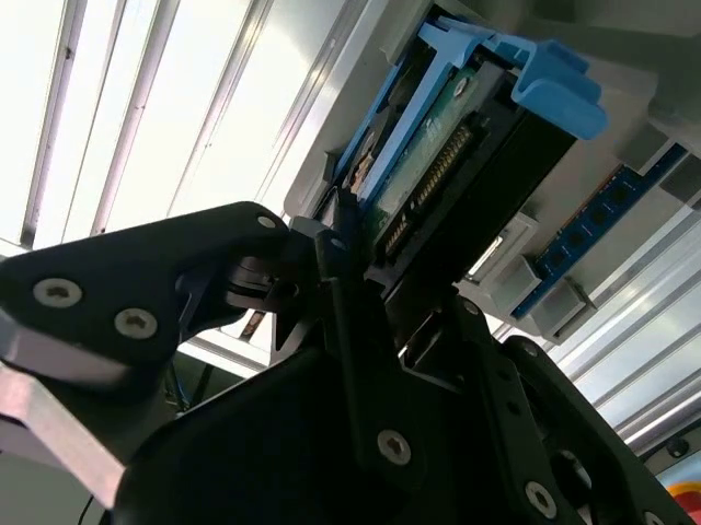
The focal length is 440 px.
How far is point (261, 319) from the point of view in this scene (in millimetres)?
322

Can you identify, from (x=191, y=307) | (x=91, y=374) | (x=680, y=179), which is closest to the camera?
(x=91, y=374)

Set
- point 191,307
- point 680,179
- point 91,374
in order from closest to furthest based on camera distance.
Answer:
1. point 91,374
2. point 191,307
3. point 680,179

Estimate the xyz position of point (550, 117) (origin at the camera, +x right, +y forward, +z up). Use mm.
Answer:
(40, 86, 29)

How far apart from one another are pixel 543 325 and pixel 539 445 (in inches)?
8.97

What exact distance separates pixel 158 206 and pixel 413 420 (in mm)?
249

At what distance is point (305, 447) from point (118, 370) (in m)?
0.030

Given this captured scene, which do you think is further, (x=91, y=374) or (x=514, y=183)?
(x=514, y=183)

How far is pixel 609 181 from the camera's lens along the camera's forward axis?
0.810 ft

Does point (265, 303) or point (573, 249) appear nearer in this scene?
point (265, 303)

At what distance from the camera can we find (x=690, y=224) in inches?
10.59

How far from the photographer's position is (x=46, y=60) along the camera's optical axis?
0.754 feet

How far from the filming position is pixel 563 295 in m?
0.283

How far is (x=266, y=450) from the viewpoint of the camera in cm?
6.4

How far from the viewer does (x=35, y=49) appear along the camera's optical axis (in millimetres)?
227

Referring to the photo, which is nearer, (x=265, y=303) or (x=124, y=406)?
(x=124, y=406)

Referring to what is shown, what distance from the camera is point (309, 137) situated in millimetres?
248

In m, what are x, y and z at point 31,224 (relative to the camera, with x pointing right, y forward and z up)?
(-0.210, 0.285, 0.024)

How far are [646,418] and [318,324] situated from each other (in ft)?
1.300

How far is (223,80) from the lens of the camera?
0.233 meters

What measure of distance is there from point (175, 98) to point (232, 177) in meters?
0.053

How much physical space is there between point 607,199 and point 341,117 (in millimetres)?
156

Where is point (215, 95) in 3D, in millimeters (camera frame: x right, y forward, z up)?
(-73, 237, 91)
